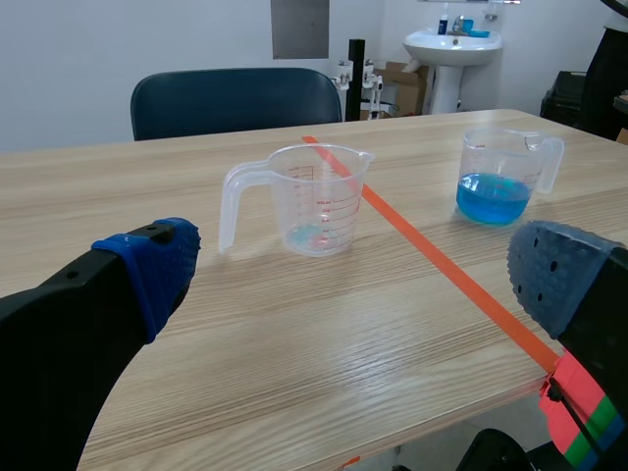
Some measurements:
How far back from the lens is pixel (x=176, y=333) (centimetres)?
Approx. 28.7cm
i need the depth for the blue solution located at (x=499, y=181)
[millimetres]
Approx. 402mm
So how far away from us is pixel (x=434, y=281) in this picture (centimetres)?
Approx. 34.8cm
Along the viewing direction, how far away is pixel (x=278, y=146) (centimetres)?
Approx. 63.4cm
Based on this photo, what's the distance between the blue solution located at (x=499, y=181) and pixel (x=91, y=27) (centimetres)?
Approx. 191.9cm
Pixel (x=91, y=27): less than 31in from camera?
No
